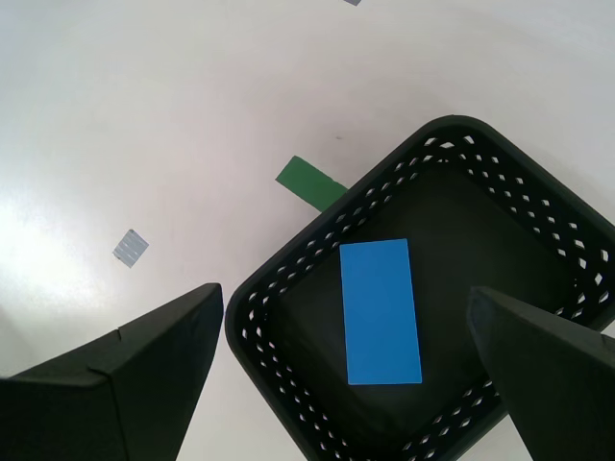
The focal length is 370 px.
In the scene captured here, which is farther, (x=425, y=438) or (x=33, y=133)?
(x=33, y=133)

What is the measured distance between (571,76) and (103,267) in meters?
0.38

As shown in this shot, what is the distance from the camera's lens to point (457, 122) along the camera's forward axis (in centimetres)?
20.6

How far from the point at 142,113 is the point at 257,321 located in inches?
8.54

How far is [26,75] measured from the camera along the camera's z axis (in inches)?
14.69

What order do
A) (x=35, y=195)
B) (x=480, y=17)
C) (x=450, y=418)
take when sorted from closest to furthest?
(x=450, y=418)
(x=480, y=17)
(x=35, y=195)

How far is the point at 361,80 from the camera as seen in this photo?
291 millimetres

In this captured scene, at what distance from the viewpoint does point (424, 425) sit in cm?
22.9

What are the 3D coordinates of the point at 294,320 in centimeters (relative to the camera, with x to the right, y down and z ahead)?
(-1.3, 6.1, 26.0)

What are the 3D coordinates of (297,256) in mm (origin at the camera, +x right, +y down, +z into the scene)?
(-10, 15, 223)

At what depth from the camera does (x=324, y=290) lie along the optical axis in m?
0.26

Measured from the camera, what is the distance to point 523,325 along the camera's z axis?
0.08 meters

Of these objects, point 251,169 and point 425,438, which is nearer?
point 425,438

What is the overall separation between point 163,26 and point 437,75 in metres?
0.26

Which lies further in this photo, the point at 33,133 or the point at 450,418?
the point at 33,133

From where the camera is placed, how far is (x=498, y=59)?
0.27 meters

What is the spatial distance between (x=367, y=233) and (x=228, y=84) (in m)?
0.18

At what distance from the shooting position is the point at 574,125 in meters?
0.25

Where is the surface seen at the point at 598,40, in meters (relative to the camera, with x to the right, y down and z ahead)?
(0.199, -0.134, 0.259)

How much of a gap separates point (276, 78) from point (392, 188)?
14.4cm

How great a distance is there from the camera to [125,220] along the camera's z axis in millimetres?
309

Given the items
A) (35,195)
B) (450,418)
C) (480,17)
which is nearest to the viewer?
(450,418)

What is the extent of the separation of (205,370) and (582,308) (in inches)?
8.51
